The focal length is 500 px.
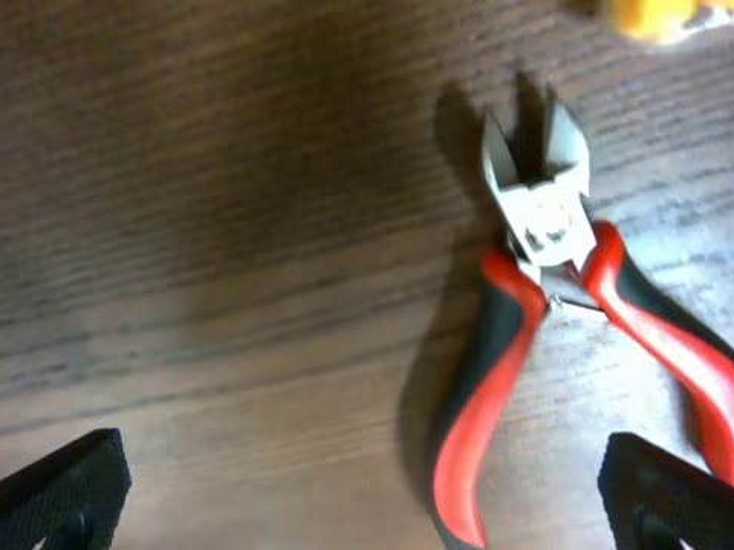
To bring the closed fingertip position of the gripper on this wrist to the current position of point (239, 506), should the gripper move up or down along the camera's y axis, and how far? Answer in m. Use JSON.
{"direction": "down", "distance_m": 0.028}

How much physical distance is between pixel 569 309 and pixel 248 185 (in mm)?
71

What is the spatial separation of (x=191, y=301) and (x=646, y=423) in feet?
0.364

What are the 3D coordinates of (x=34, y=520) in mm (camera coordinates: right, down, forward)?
(-47, 35, 69)

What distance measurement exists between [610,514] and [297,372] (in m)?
0.068

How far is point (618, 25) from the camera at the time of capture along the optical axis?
0.074m

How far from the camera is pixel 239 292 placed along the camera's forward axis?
10.4 cm

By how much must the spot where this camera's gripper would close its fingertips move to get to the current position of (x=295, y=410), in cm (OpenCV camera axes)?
(-1.5, -0.2, 2.3)

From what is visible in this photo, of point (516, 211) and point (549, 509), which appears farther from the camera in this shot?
point (549, 509)

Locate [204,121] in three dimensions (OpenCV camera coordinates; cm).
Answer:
(-2.9, -2.8, 8.8)

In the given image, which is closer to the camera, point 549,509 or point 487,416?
point 487,416

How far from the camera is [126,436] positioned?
12.0 cm

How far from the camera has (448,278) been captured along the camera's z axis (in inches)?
4.06

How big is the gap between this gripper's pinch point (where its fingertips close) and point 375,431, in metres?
0.027

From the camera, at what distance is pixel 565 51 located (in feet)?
0.277

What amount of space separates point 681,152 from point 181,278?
0.100 metres

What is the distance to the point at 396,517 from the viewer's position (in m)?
0.135

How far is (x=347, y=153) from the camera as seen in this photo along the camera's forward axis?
9.1 centimetres

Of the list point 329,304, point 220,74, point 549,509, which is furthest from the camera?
point 549,509

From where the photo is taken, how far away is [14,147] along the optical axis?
8.9 centimetres

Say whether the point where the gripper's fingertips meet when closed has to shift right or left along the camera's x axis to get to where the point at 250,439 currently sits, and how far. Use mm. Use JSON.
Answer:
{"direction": "left", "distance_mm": 27}

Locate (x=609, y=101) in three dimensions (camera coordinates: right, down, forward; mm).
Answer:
(43, -31, 88)

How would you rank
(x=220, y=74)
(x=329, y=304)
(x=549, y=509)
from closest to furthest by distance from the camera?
1. (x=220, y=74)
2. (x=329, y=304)
3. (x=549, y=509)

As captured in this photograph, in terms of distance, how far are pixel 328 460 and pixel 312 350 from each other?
0.110ft

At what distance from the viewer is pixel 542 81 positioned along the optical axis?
0.284 ft

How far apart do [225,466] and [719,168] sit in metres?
0.128
